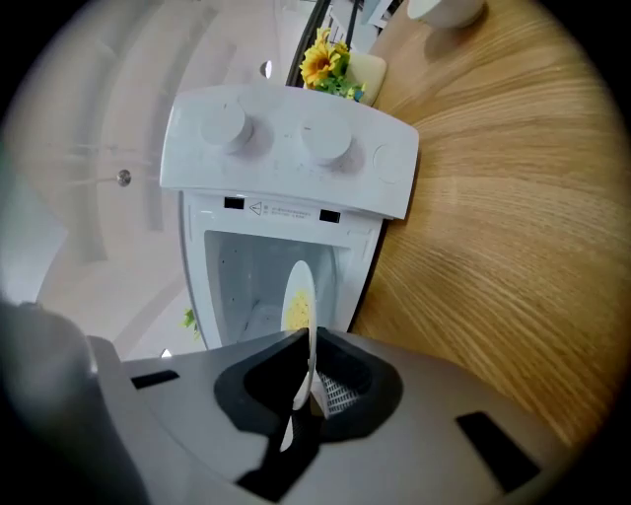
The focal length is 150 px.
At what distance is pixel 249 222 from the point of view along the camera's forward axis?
0.481 feet

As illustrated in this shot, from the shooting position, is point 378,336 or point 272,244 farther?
point 272,244

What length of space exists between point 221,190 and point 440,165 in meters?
0.202

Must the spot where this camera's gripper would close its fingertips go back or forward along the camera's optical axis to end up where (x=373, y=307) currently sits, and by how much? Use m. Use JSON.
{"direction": "forward", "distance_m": 0.086}

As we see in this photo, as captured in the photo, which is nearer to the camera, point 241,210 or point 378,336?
point 241,210

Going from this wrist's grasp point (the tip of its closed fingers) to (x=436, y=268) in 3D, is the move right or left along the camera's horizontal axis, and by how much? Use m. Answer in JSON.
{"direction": "right", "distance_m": 0.111}

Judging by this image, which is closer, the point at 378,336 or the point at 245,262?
the point at 378,336

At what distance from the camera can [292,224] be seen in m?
0.153

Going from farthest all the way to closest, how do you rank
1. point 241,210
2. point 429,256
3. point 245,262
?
point 245,262
point 241,210
point 429,256

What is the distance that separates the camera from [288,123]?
0.296 ft

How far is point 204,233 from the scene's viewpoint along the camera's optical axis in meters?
0.144

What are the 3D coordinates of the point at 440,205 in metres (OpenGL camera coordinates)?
(0.111, 0.045, -0.105)

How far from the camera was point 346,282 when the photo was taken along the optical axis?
0.620 feet

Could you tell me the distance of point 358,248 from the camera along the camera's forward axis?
0.173 metres

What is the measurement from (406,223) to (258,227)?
16.1 centimetres

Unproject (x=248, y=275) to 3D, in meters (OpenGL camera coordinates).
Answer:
(-0.190, -0.055, -0.412)

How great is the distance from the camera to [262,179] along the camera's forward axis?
0.359ft

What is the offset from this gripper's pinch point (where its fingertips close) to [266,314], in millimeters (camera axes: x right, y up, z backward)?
(-140, -125, -327)

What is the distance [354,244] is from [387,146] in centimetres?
10.6

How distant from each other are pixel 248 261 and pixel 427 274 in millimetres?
400

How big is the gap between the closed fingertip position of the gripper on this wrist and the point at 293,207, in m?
0.111

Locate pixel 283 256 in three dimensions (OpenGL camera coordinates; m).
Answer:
(-0.091, -0.001, -0.435)

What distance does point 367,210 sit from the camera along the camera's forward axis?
13.1 centimetres

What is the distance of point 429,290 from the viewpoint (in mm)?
110

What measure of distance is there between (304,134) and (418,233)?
0.135m

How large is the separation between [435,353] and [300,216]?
0.177 meters

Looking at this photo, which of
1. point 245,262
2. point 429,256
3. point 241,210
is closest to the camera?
point 429,256
